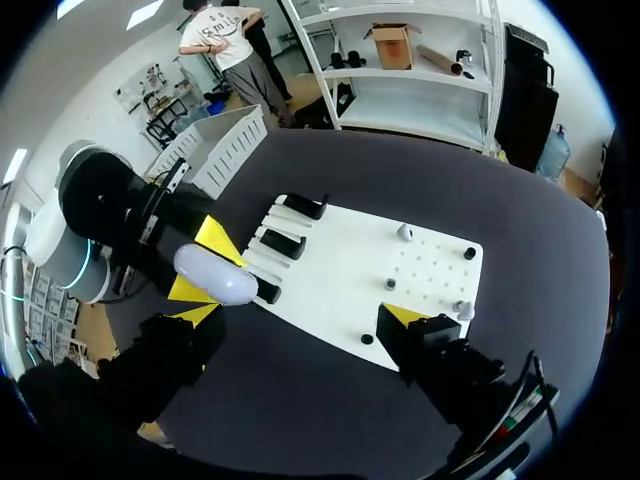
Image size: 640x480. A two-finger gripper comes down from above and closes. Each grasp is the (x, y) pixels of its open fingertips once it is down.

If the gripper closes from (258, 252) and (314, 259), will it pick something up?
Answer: Yes

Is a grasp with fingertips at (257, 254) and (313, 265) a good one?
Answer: No

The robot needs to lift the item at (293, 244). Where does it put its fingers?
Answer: [[279, 263], [295, 234]]

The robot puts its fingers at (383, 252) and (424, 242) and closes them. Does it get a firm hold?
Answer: Yes

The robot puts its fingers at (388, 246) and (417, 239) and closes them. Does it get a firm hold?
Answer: Yes

